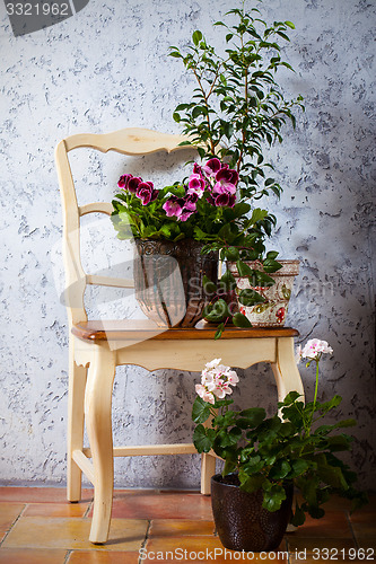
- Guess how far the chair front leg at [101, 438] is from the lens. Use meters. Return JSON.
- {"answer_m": 1.91}
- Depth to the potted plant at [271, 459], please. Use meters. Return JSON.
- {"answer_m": 1.84}
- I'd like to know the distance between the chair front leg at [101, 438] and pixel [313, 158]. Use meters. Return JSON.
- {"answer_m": 0.90}
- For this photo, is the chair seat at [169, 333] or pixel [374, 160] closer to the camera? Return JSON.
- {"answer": "chair seat at [169, 333]"}
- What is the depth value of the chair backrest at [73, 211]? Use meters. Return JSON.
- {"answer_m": 2.21}
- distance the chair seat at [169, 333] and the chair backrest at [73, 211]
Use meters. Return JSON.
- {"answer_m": 0.45}
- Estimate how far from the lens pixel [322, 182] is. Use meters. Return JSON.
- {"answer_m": 2.35}
